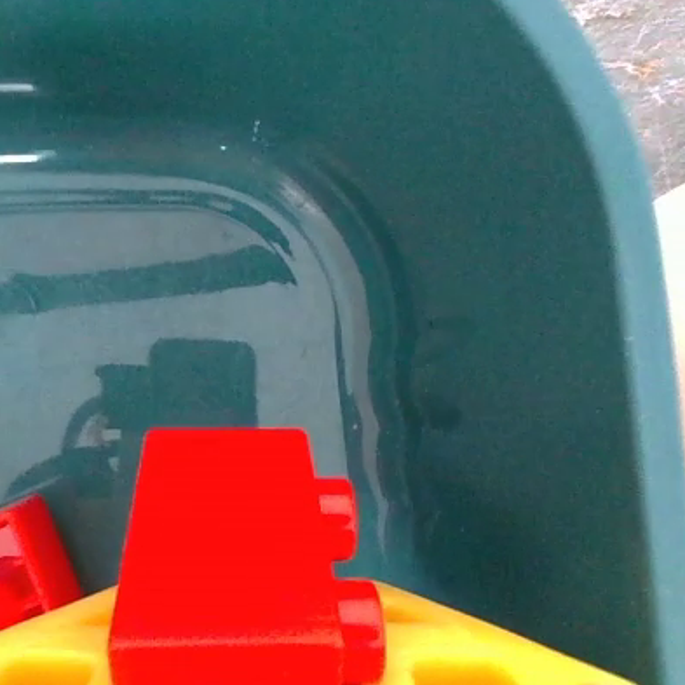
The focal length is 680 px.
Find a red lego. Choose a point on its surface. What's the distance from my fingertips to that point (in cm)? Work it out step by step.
Where the fingertips would meet: pixel (257, 614), depth ≈ 9.3 cm
Red lego: pixel (237, 642), depth ≈ 6.0 cm
Forward = object depth - fingertip depth = 6.0 - 9.3 = -3.3 cm
Right of the fingertips ≈ -0.2 cm
Down from the fingertips ≈ -1.0 cm
Distance = √(forward² + right² + down²) = √((-3.3)² + (-0.2)² + (-1.0)²) = 3.5 cm
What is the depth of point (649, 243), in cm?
6.9
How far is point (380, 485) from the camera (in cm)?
12.6
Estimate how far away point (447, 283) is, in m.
0.104
